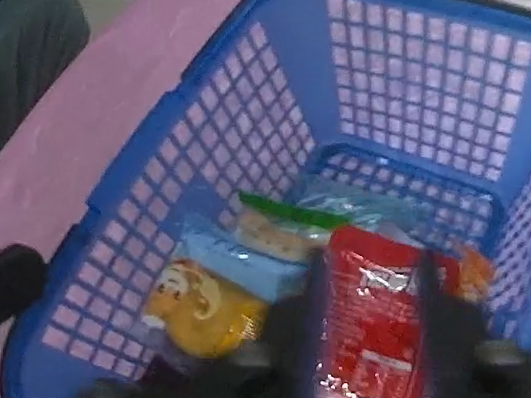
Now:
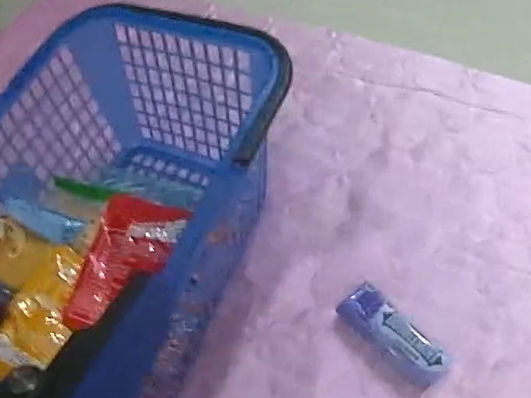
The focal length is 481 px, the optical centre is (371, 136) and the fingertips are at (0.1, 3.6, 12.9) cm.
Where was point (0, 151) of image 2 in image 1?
[171, 169]
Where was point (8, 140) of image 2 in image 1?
[182, 152]
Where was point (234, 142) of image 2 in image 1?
out of view
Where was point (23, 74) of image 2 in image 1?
[202, 63]
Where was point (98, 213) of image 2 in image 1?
[310, 246]
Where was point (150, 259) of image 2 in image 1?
[394, 318]
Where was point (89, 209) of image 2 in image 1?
[291, 237]
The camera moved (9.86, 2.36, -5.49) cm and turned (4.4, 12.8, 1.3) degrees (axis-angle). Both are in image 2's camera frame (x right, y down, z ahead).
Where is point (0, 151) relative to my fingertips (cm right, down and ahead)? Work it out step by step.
Same point in image 1: (171, 169)
Lens distortion: large, but it has little effect on this depth
Without the rotation = (171, 169) rotated by (-4.4, -12.8, -1.3) degrees = (28, 220)
Shift in y = 220 − 151 = 69 px
Pixels from centre = 220 − 136 = 84 px
Depth = (focal length × move down − pixels from centre × move ahead) ÷ shift = (481 × 2.36 − 84 × (-5.49)) ÷ 69 = (1135.16 − (-461.16)) ÷ 69 = 1596.32 ÷ 69 = 23.1 cm
Right of the camera ≈ -22.9 cm
Down from the camera ≈ 1.0 cm
From the fingertips = (right, down, depth) − fingertips = (-22.9, 1.0, 23.1) − (0.1, 3.6, 12.9) = (-23.0, -2.6, 10.2) cm
Is that point where the fingertips would close? no
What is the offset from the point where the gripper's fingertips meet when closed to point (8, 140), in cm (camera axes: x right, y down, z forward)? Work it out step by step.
Same point in image 1: (182, 152)
Lens distortion: large, but it has little effect on this depth
Without the rotation = (182, 152) rotated by (-4.4, -12.8, -1.3) degrees = (43, 200)
Shift in y = 200 − 140 = 60 px
Pixels from centre = 200 − 136 = 64 px
Depth = (focal length × move down − pixels from centre × move ahead) ÷ shift = (481 × 2.36 − 64 × (-5.49)) ÷ 60 = (1135.16 − (-351.36)) ÷ 60 = 1486.52 ÷ 60 = 24.8 cm
Right of the camera ≈ -23.8 cm
Down from the camera ≈ 0.3 cm
From the fingertips = (right, down, depth) − fingertips = (-23.8, 0.3, 24.8) − (0.1, 3.6, 12.9) = (-23.9, -3.3, 11.9) cm
Is that point where the fingertips would close? no
